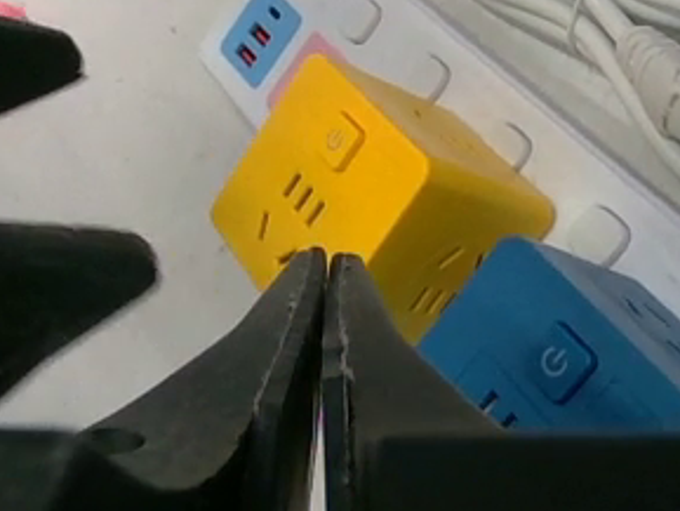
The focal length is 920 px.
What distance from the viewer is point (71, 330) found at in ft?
0.62

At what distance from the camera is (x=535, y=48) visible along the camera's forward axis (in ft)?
1.01

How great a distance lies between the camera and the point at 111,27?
1.609ft

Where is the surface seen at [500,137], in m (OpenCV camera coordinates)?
(0.048, -0.036, 0.276)

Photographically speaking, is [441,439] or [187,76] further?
[187,76]

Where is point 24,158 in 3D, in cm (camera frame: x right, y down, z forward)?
(-17.8, -5.5, 52.2)

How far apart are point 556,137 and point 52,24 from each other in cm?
37.0

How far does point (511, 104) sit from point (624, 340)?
11.6 cm

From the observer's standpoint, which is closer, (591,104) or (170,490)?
(170,490)

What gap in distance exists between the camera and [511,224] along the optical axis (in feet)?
0.80

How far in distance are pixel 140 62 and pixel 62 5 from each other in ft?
0.33

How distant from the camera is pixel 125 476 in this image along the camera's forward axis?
4.2 centimetres

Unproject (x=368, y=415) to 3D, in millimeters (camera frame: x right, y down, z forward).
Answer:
(3, 14, 84)

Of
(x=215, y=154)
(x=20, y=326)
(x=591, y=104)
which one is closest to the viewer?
(x=20, y=326)

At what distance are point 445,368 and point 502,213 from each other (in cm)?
5.4

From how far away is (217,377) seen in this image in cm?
9.4

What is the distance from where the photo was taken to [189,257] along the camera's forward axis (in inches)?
16.10

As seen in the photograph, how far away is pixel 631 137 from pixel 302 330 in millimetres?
199

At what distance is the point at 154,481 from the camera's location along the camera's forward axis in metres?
0.04

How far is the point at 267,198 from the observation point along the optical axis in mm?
252

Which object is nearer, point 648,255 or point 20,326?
point 20,326

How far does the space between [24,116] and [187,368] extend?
0.47 m

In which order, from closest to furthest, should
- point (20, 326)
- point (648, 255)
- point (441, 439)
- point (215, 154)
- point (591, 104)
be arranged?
point (441, 439) → point (20, 326) → point (648, 255) → point (591, 104) → point (215, 154)
